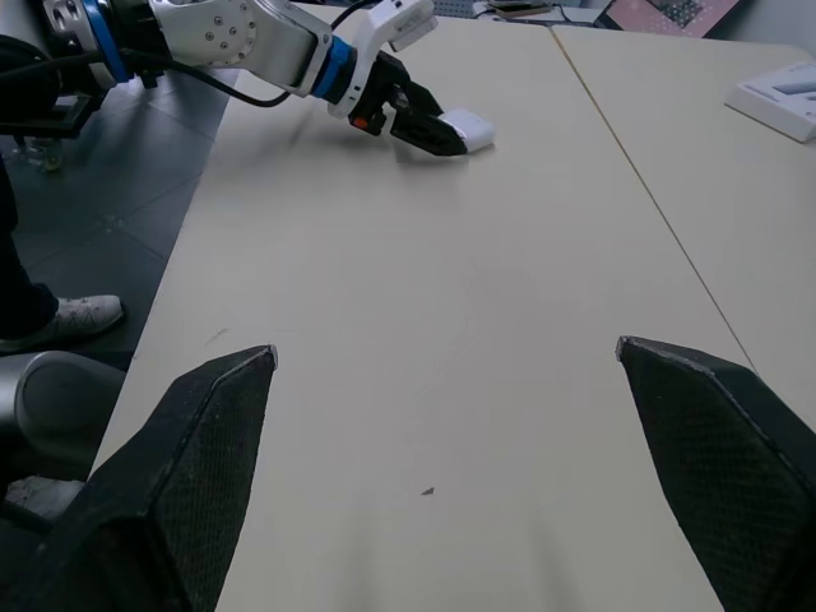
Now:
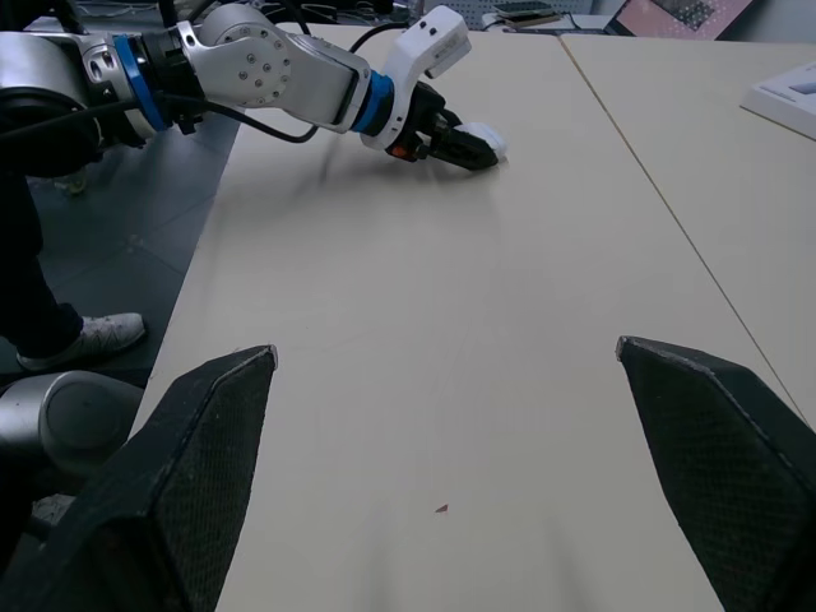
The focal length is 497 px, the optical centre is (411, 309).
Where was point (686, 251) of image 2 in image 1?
[669, 246]
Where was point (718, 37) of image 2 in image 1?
[705, 35]
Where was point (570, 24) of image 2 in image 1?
[560, 16]
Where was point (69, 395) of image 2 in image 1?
[46, 376]
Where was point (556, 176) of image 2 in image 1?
[544, 167]
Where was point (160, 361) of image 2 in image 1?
[142, 346]
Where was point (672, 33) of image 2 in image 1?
[659, 30]
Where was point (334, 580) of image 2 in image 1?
[318, 563]
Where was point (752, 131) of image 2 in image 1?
[736, 130]
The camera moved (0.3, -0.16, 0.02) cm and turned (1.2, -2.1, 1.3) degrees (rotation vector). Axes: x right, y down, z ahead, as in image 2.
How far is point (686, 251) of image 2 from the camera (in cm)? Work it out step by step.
Same point in image 1: (669, 246)
Lens distortion: small
With the camera's turn undone = (669, 246) rotated by (-1.2, 2.1, -1.3) degrees = (690, 249)
Shift in x = 690 - 686 = 4 px, too small to triangulate
Depth by eye ~ 39.9 cm
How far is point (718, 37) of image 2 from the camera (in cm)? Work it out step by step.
Same point in image 1: (705, 35)
Lens distortion: small
With the camera's turn undone = (705, 35) rotated by (-1.2, 2.1, -1.3) degrees = (720, 36)
Shift in x = 720 - 718 = 2 px, too small to triangulate
Depth by eye ~ 89.1 cm
